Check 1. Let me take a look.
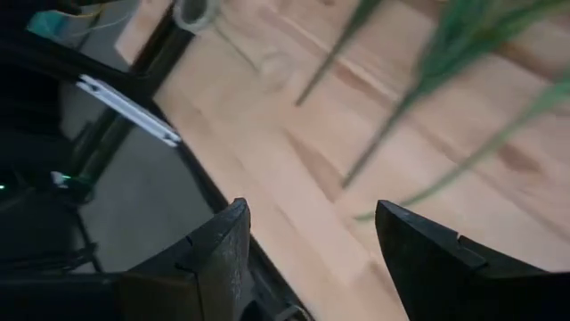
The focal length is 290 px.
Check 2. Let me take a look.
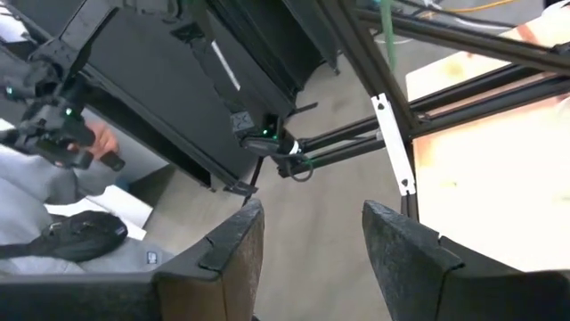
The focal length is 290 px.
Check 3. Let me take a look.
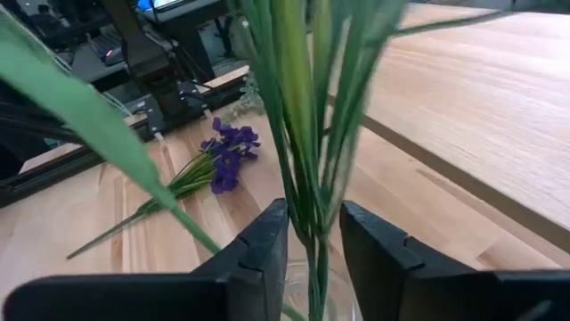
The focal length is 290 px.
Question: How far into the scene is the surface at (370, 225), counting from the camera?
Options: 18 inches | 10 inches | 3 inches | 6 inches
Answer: 3 inches

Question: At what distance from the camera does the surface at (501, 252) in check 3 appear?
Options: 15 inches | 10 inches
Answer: 10 inches

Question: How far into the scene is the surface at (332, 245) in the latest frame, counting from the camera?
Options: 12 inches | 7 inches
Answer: 12 inches

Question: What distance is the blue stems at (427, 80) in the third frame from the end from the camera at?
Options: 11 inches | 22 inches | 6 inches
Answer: 11 inches

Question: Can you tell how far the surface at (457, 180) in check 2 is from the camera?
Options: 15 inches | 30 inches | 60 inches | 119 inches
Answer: 15 inches

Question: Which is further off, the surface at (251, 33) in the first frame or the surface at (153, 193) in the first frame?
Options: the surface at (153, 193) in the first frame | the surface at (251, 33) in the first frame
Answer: the surface at (153, 193) in the first frame

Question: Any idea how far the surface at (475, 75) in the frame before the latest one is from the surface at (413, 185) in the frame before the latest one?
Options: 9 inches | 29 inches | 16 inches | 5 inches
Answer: 9 inches

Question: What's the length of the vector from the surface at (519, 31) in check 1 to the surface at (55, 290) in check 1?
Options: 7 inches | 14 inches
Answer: 14 inches

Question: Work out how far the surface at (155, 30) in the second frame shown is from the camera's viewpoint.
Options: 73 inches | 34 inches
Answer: 73 inches

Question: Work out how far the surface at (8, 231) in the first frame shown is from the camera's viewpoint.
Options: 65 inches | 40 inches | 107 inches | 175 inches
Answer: 65 inches

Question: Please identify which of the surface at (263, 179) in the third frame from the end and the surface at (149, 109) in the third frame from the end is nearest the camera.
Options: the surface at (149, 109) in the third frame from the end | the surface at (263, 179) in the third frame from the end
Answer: the surface at (263, 179) in the third frame from the end

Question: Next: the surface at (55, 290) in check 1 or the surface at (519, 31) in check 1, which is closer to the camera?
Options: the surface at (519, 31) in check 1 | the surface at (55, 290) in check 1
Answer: the surface at (55, 290) in check 1

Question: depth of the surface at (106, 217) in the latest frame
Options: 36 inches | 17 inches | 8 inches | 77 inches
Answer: 17 inches

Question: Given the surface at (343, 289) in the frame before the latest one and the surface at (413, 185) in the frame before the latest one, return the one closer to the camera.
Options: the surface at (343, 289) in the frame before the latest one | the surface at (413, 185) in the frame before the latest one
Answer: the surface at (413, 185) in the frame before the latest one

